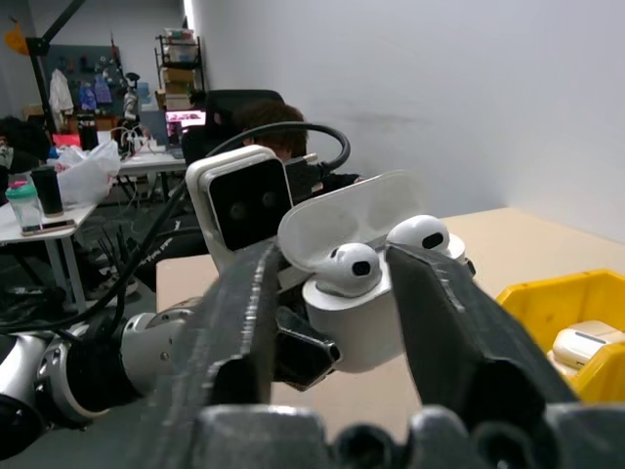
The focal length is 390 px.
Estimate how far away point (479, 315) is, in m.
0.07
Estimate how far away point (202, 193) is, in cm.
18.3
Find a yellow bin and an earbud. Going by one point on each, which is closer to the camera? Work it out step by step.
Yellow bin: at (552, 305), depth ≈ 40.0 cm
Earbud: at (350, 273), depth ≈ 12.8 cm
Depths: 12.8 < 40.0
Answer: earbud
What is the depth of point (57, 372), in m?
0.26
